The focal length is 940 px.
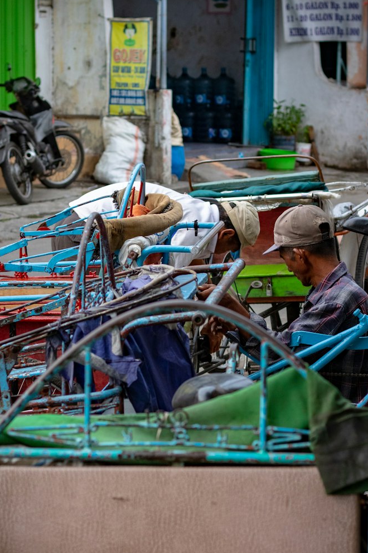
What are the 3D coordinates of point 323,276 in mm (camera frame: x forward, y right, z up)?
(4027, 589, 0)

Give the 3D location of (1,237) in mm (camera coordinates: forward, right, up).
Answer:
(9312, -1809, 387)

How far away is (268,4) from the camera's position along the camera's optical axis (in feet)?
47.7

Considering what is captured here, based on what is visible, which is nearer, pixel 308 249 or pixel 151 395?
pixel 151 395

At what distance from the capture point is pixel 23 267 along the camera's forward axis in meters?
4.26

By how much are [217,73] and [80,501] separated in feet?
49.8

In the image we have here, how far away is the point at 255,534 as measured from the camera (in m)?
2.11

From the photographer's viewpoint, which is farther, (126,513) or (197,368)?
(197,368)

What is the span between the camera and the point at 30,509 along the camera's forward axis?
214cm

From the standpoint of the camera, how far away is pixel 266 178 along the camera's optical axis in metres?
6.26

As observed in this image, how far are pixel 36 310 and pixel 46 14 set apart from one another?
31.6ft

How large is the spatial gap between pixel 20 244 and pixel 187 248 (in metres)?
1.18

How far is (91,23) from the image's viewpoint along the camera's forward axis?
40.2ft

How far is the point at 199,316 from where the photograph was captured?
2.76 meters

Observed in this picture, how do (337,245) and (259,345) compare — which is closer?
(259,345)

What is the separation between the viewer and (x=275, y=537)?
6.92 ft

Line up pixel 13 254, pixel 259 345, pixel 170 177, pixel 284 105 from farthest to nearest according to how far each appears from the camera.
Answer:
pixel 284 105 > pixel 170 177 > pixel 13 254 > pixel 259 345

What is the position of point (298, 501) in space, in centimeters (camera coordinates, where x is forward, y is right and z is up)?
(210, 25, -50)

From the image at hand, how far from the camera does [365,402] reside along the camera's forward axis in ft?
12.5

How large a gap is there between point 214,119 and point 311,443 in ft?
46.9

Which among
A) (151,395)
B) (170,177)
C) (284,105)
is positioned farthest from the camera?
(284,105)

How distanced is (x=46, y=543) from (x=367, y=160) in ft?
40.8

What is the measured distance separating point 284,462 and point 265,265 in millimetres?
3421
